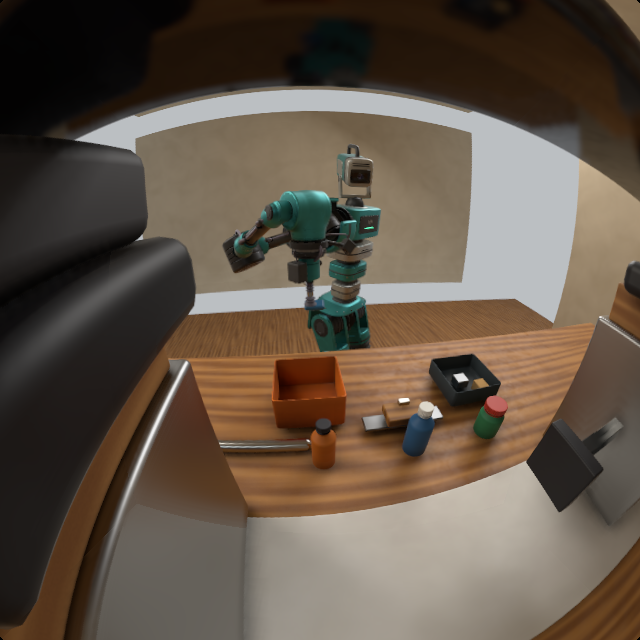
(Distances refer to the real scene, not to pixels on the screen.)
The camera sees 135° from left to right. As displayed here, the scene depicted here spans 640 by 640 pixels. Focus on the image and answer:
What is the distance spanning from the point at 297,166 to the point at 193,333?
254.1 centimetres

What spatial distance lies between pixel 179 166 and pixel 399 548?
14.128 ft

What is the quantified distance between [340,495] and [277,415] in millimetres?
220

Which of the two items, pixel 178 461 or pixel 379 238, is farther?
pixel 379 238

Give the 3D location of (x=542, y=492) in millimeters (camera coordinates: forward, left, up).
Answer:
(343, -460, -356)

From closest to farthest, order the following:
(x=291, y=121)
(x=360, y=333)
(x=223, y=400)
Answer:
(x=223, y=400)
(x=360, y=333)
(x=291, y=121)

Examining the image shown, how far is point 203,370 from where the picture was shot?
0.808 meters

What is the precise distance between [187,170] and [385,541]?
165.79 inches

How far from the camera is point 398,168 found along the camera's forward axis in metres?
3.389

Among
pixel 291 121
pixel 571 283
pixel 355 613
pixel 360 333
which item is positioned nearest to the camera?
pixel 355 613

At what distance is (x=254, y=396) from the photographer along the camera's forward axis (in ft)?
2.312

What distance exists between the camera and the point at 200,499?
0.223 meters

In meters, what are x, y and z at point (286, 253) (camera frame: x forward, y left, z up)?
(3.807, 0.482, 0.957)

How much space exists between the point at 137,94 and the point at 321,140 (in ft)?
12.669

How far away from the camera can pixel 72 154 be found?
0.199ft

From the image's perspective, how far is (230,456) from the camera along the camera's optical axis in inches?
20.43

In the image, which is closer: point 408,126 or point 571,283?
point 571,283

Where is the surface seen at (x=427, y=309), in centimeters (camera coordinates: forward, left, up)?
(322.2, -134.9, 13.2)

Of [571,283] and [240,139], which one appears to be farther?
[240,139]

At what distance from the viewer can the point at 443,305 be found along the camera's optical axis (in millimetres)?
3336

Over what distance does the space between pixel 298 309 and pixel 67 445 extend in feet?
10.632

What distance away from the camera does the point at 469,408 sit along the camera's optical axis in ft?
2.044

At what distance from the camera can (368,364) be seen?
0.835 metres
